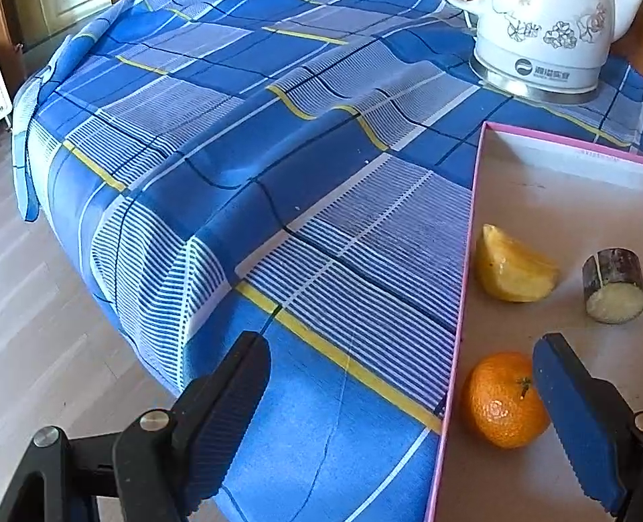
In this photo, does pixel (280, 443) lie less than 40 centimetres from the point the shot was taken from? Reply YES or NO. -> YES
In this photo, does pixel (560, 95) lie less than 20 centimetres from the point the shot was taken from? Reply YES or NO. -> NO
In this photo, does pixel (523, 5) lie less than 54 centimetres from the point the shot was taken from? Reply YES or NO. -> YES
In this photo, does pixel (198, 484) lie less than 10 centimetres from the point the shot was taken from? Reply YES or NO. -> YES
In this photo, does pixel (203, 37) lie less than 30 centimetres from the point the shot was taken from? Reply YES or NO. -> NO
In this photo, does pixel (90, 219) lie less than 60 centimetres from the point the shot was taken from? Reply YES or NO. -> YES
